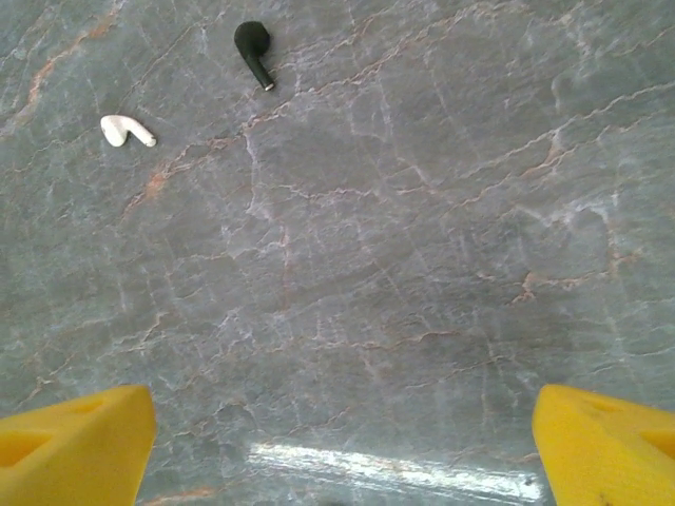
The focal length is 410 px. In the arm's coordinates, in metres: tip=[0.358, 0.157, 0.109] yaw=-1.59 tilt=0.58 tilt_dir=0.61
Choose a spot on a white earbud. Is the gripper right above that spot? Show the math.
White earbud: pixel (115, 129)
Spot straight below the gripper: (418, 331)
Offset right in the picture ≈ -0.162 m
Offset up in the picture ≈ 0.102 m
Picture right, in the arm's axes = (cos(yaw), sin(yaw)) = (cos(-1.59), sin(-1.59)) = (-0.019, -1.000)
Picture up, in the arm's axes = (-sin(yaw), cos(yaw)) = (1.000, -0.019)
Move = offset right * picture right + offset up * picture up = -0.162 * (-0.019, -1.000) + 0.102 * (1.000, -0.019) = (0.105, 0.160) m
New position = tip + move = (0.358, 0.157) + (0.105, 0.160) = (0.463, 0.317) m
Length of the move = sqrt(0.105^2 + 0.160^2) = 0.191 m
Lined up (within 0.02 m)? 0.191 >= 0.02, so no
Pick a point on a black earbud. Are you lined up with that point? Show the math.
Black earbud: pixel (253, 51)
Spot straight below the gripper: (418, 331)
Offset right in the picture ≈ -0.076 m
Offset up in the picture ≈ 0.131 m
Picture right, in the arm's axes = (cos(yaw), sin(yaw)) = (cos(-1.59), sin(-1.59)) = (-0.019, -1.000)
Picture up, in the arm's axes = (-sin(yaw), cos(yaw)) = (1.000, -0.019)
Move = offset right * picture right + offset up * picture up = -0.076 * (-0.019, -1.000) + 0.131 * (1.000, -0.019) = (0.132, 0.074) m
New position = tip + move = (0.358, 0.157) + (0.132, 0.074) = (0.490, 0.231) m
Length of the move = sqrt(0.132^2 + 0.074^2) = 0.151 m
Lined up (within 0.02 m)? 0.151 >= 0.02, so no
